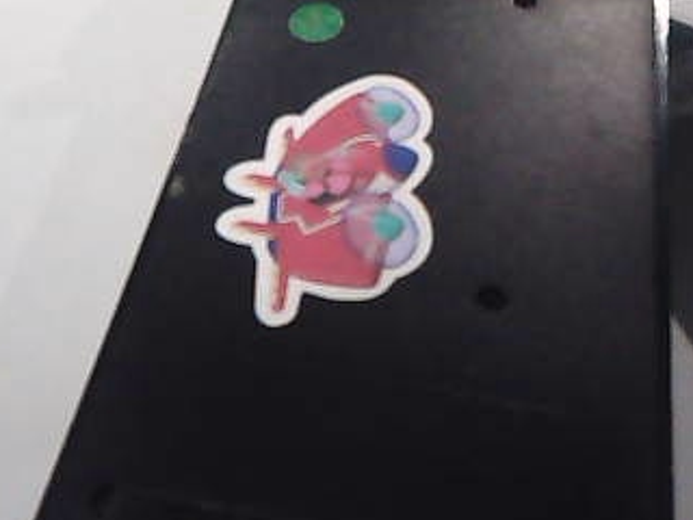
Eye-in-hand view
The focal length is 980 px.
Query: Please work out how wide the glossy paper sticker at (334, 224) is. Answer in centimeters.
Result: roughly 3.4 cm
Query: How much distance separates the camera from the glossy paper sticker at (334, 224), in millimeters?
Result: It's roughly 154 mm from the lens.
